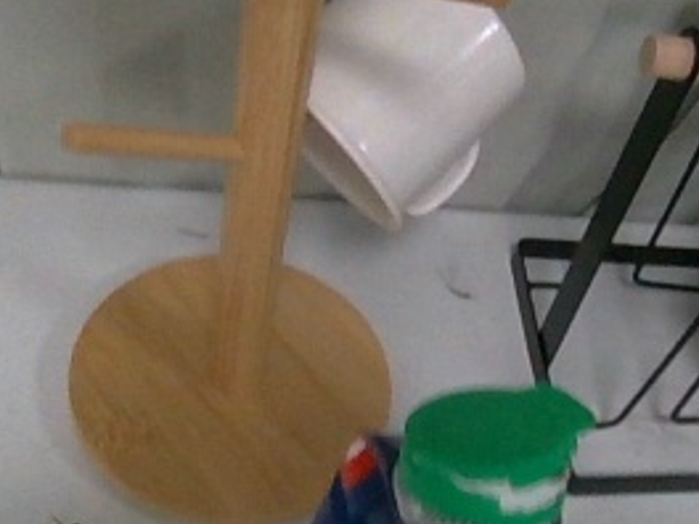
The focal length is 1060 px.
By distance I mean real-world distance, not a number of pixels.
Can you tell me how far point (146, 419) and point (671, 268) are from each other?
0.883 feet

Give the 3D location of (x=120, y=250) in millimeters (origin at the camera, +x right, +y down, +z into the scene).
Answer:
(-100, -5, 473)

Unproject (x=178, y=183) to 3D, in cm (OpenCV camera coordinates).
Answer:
(-7.9, -3.6, 49.8)

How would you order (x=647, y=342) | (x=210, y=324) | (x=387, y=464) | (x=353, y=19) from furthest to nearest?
(x=647, y=342) > (x=210, y=324) > (x=353, y=19) > (x=387, y=464)

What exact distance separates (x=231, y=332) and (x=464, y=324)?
0.131 metres

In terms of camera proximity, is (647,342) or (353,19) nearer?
(353,19)

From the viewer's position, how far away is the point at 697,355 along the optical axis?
1.578 feet

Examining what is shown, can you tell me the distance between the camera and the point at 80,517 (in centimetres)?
38.7

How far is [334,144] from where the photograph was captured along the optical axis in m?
0.353

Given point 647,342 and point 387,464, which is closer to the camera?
point 387,464

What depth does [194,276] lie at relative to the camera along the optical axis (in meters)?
0.451

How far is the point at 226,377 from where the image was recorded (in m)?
0.406

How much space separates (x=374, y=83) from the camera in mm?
330

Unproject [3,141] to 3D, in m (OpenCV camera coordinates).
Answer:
(-0.144, -0.050, 0.452)

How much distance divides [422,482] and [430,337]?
289 mm

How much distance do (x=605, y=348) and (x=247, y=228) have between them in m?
0.208

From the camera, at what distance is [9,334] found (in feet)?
1.425

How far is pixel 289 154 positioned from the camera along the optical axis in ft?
1.060

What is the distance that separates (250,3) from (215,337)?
0.150 meters

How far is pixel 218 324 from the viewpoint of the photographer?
0.387 m

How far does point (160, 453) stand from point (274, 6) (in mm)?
186

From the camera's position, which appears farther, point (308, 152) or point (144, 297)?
point (144, 297)

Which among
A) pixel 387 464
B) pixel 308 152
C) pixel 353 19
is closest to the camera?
pixel 387 464
